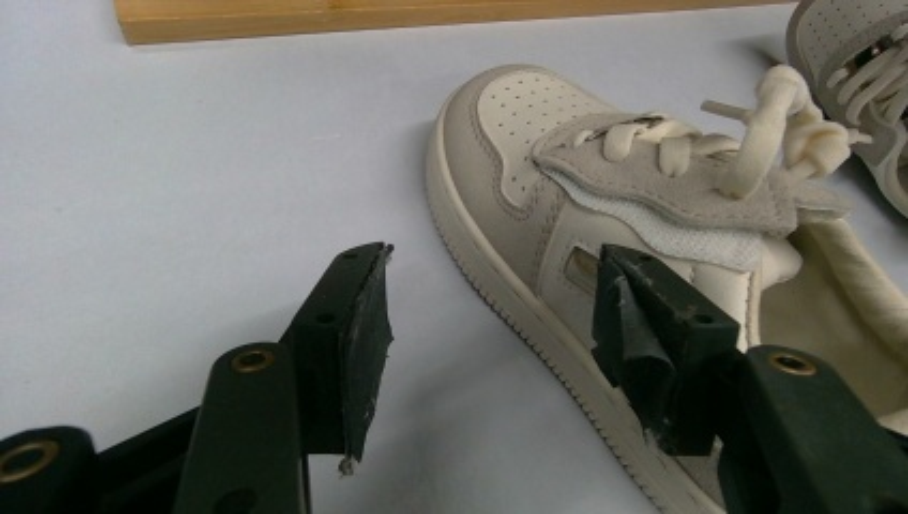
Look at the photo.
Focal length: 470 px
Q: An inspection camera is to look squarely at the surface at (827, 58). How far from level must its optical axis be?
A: roughly 17 deg
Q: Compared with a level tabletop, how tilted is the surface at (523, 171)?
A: roughly 53 deg
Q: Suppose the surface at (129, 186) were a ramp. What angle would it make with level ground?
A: roughly 0 deg
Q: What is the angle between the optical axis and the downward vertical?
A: roughly 34 deg
